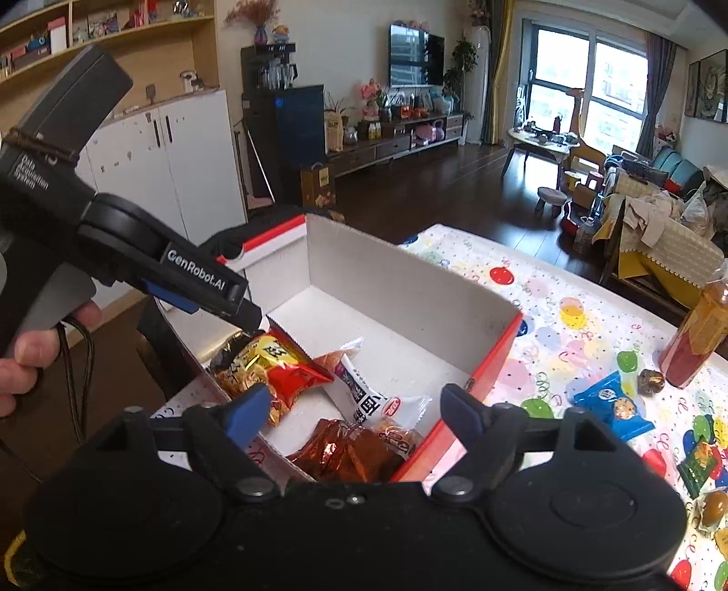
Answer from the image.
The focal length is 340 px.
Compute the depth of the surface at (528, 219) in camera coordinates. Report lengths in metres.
2.317 m

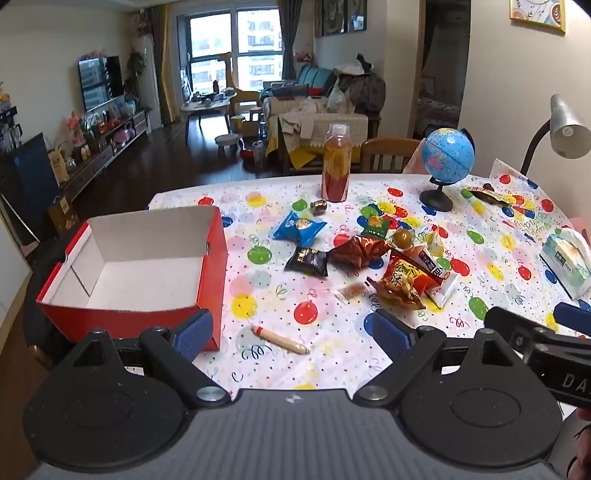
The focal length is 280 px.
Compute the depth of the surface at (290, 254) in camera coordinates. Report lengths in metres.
0.508 m

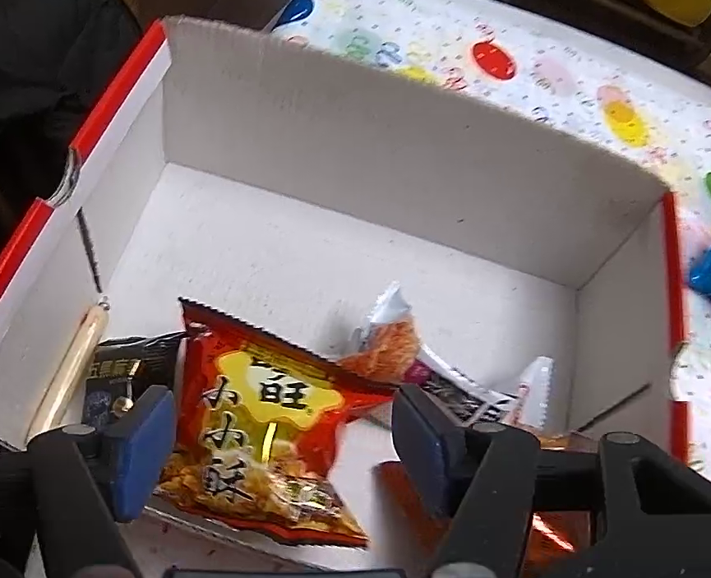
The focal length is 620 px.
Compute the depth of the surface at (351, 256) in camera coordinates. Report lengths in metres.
0.351 m

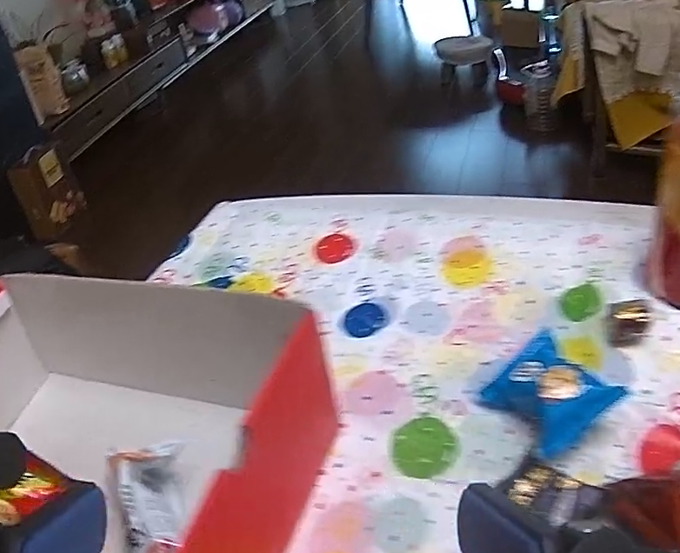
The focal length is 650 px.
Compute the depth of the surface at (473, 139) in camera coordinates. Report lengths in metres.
2.389 m

